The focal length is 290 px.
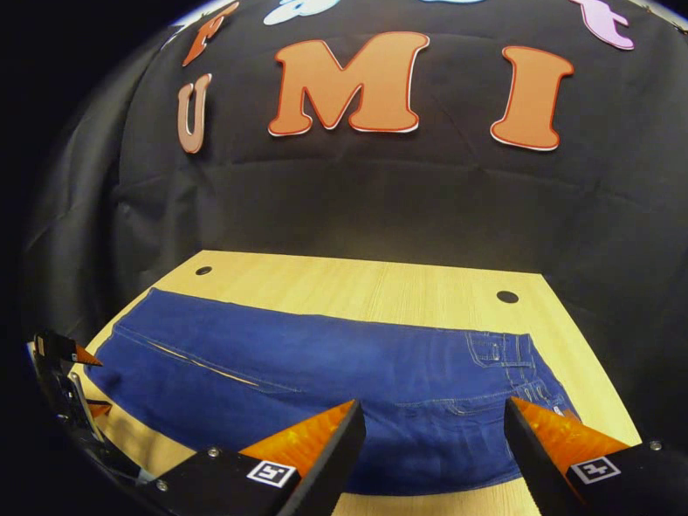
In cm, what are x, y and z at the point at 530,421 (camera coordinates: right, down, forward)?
(7.8, 8.4, 8.4)

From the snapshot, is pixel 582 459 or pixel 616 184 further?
pixel 616 184

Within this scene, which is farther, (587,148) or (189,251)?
(189,251)

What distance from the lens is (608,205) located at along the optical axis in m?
0.402

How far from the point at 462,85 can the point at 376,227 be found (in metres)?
0.428

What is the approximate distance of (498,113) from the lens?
1.451ft

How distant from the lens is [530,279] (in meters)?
0.517

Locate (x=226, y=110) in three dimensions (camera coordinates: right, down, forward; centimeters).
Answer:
(-38.7, -48.5, 66.3)

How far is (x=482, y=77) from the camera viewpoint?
1.369ft

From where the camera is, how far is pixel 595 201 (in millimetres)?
422

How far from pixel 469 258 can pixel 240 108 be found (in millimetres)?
784

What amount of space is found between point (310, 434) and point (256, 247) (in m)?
0.802

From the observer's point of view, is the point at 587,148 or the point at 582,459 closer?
the point at 582,459

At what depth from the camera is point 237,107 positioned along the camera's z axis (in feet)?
2.144

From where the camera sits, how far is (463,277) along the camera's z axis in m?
0.557

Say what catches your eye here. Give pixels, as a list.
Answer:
- waist (514, 363)
- black cloth wall (653, 251)
- table (374, 285)
- jeans (287, 381)

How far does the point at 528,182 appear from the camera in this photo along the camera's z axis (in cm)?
48.4

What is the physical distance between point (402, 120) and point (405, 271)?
384mm
